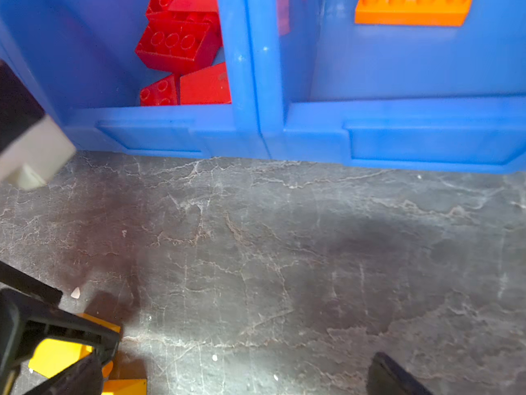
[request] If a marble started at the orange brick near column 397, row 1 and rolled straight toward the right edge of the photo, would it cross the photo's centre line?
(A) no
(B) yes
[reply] A
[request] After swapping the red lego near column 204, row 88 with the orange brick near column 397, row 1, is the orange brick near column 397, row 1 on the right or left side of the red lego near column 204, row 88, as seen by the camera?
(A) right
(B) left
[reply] B
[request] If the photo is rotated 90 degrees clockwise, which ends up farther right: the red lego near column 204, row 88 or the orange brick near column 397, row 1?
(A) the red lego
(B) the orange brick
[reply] B
